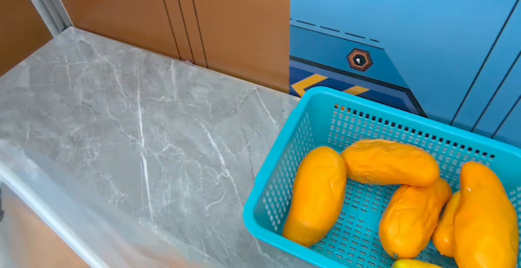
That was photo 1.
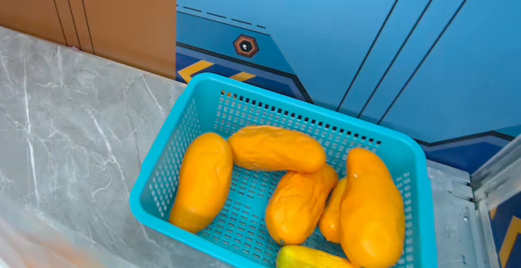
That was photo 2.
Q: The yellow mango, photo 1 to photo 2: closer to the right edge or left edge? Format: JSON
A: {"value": "left edge"}
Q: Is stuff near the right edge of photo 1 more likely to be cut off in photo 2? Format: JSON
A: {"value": "no"}
